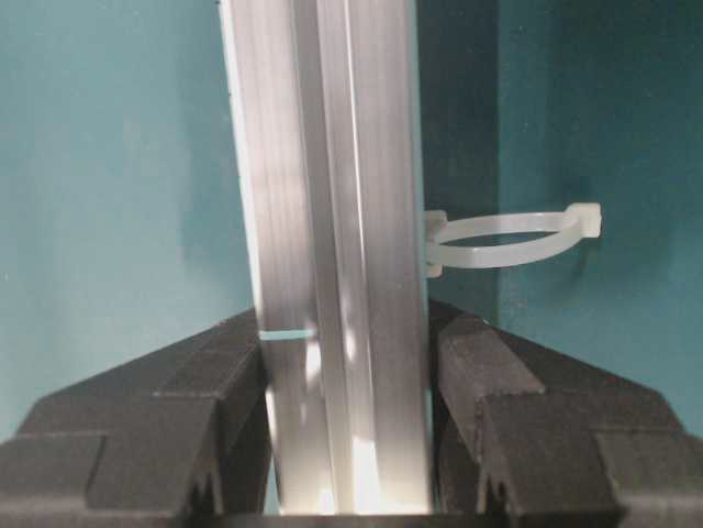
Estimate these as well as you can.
[INFO] depth reading for the point at 40,430 (cm): 8
[INFO] depth reading for the point at 581,461 (cm): 8
[INFO] depth reading for the point at 495,275 (cm): 18
[INFO] depth reading for the point at 643,482 (cm): 8
